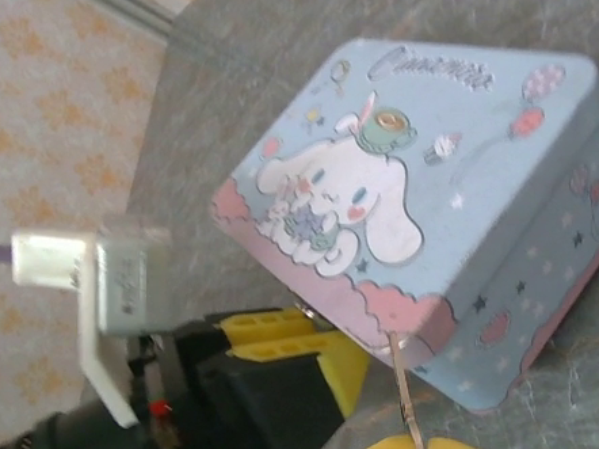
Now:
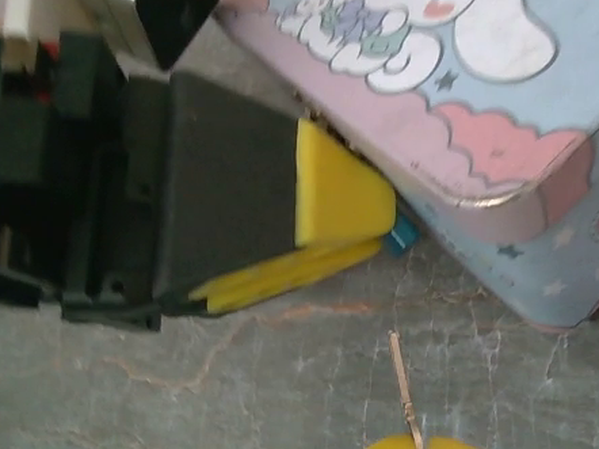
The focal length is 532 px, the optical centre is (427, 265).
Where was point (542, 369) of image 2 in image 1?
[566, 399]
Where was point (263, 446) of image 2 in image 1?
out of view
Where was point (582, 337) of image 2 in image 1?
[585, 367]
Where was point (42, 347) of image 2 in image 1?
out of view
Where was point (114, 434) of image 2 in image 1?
out of view
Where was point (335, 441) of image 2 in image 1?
out of view
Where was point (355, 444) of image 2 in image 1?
out of view
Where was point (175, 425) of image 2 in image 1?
out of view
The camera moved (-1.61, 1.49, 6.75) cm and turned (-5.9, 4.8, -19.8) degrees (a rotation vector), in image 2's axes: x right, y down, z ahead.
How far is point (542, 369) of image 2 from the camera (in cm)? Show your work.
Match in image 1: (566, 399)
Lens distortion: small
Corrected for the turn = (566, 399) rotated by (5.9, -4.8, 19.8) degrees = (475, 371)
Disparity in x = 475 − 542 = -67 px
Pixels from centre = 475 − 427 = 48 px
Depth = (focal length × move right − pixels from centre × move ahead) ÷ disparity = (532 × (-1.61) − 48 × 6.75) ÷ (-67) = (-856.52 − 324) ÷ (-67) = -1180.52 ÷ (-67) = 17.6 cm
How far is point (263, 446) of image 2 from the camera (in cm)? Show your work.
Match in image 1: out of view, so can't triangulate
Depth by eye ≈ 22.5 cm
